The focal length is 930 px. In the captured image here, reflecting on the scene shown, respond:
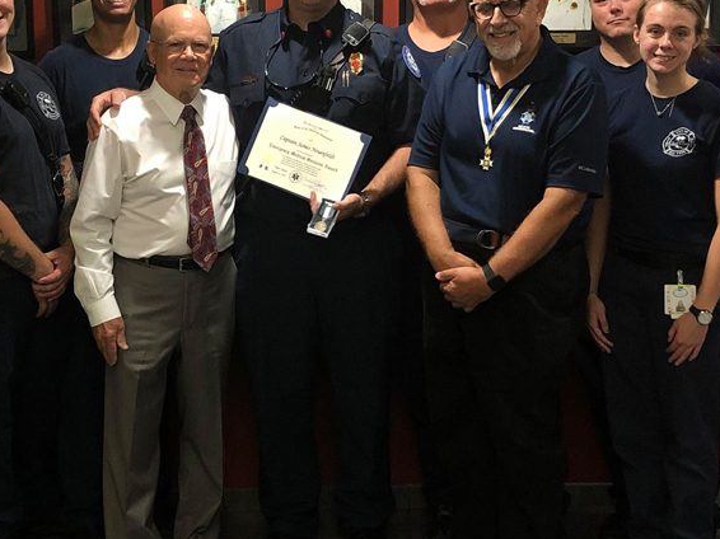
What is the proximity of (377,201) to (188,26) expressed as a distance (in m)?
0.81

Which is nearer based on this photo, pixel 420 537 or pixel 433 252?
pixel 433 252

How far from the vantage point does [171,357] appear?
119 inches

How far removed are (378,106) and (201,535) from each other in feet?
5.10

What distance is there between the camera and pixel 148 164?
9.12 feet

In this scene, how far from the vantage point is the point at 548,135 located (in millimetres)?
2675

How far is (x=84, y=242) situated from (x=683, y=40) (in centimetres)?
189

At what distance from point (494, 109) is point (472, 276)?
0.50 meters

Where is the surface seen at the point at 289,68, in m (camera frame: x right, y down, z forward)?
(-0.23, -0.67, 3.03)

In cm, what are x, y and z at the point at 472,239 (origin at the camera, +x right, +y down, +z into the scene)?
(33, -9, 277)

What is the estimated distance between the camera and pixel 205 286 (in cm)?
295

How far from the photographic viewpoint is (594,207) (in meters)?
2.98

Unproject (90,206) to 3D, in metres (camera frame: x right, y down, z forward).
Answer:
(-0.82, -0.19, 2.78)

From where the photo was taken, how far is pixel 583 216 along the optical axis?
2.82 metres

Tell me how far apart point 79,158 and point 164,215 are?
0.57 m

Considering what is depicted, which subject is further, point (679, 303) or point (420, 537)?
point (420, 537)

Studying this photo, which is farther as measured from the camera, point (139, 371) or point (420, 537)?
point (420, 537)

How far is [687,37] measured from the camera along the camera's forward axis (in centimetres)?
274

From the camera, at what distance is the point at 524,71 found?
2.71 meters

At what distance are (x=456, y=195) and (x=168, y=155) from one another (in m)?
0.88

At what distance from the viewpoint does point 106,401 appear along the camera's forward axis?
9.77 feet
